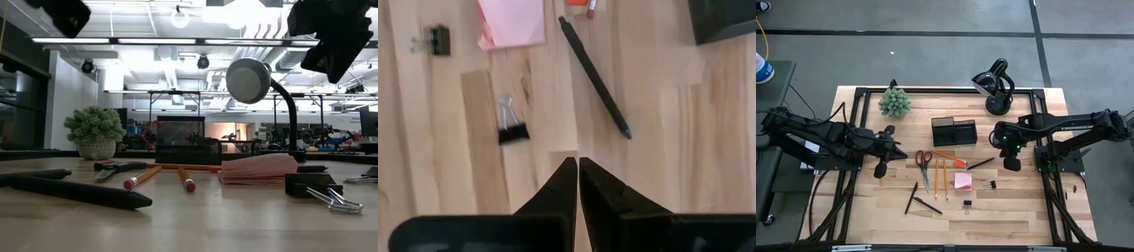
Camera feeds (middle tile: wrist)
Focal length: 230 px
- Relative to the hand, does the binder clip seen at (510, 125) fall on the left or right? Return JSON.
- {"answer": "left"}
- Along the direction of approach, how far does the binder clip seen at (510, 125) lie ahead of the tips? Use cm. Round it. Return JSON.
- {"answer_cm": 15}
